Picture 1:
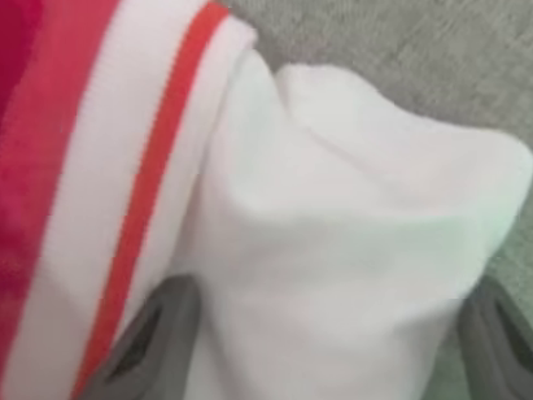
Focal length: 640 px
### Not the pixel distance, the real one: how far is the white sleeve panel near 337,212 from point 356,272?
0.9 centimetres.

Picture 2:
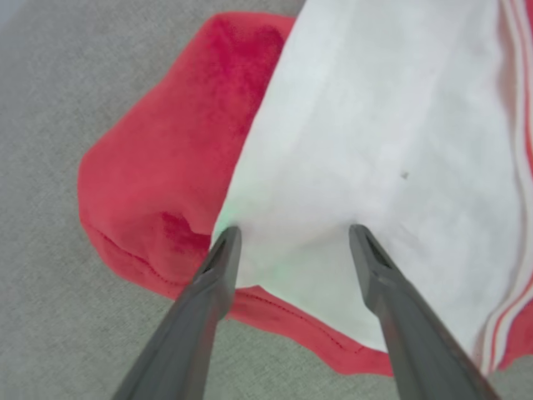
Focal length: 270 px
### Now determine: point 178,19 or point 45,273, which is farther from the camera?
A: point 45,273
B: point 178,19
A

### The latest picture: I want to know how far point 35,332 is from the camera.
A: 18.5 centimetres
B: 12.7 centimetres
A

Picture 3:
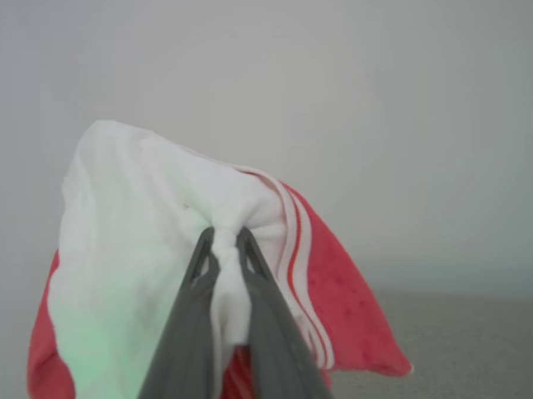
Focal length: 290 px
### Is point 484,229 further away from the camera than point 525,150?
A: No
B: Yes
B

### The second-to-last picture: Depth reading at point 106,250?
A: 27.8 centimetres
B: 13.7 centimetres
B

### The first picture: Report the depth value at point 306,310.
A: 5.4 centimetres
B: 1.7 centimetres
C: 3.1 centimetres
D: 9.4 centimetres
D

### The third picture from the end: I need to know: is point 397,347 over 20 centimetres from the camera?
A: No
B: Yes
A

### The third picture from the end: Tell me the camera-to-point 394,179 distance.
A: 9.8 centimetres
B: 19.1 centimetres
A

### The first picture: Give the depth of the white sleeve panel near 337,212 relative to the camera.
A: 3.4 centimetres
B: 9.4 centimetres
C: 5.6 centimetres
B

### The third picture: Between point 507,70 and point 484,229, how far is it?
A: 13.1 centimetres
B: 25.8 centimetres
B

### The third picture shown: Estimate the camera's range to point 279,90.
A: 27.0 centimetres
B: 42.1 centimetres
B

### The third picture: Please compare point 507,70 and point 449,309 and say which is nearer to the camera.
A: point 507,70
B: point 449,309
A

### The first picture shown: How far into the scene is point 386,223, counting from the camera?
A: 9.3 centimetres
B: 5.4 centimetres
A

